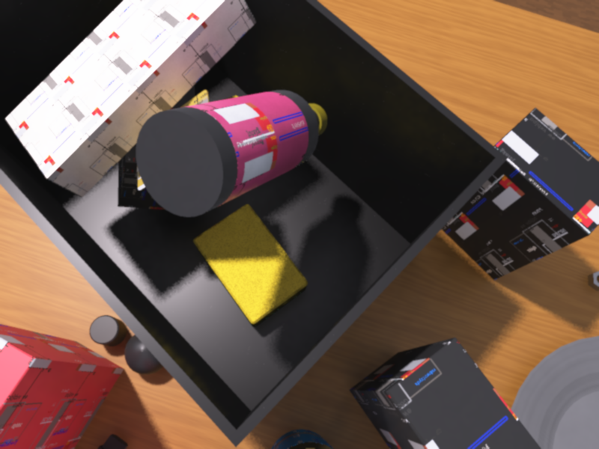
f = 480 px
I'm trying to tell which is farther from the camera, the cylinder located at (108, 331) or the box located at (529, 200).

The cylinder is further.

Which of these two is further from the camera: the sponge located at (251, 265), the bottle located at (224, 148)?

It would be the sponge.

Which is further off, pixel (209, 82) or pixel (129, 439)?

It would be pixel (209, 82).

For pixel (30, 390) and pixel (272, 347), whose distance to the camera is larger?

That would be pixel (272, 347).

Range to pixel (192, 96)? Round it.

Roughly 47 centimeters.

